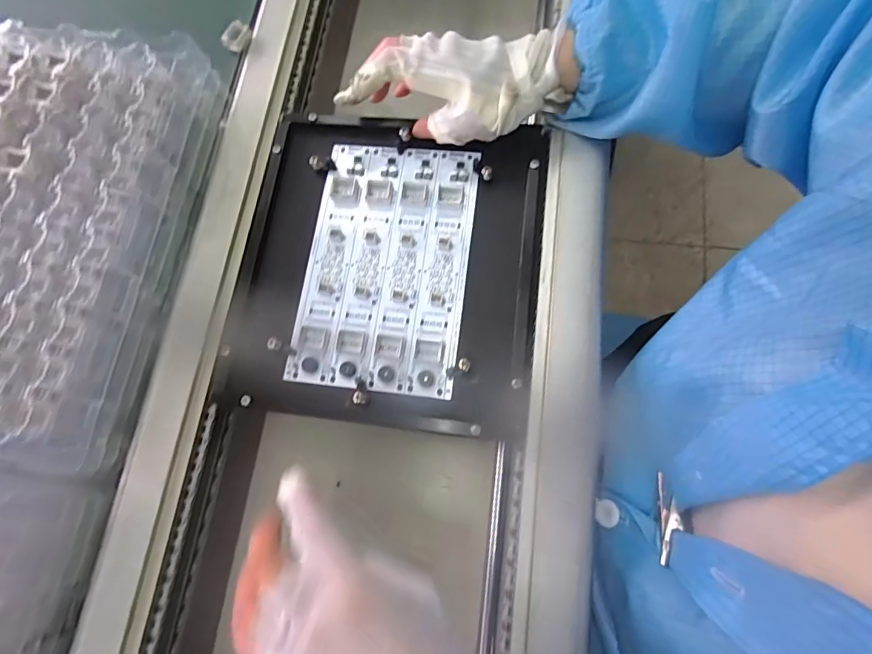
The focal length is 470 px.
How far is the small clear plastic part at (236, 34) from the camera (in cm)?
43.7
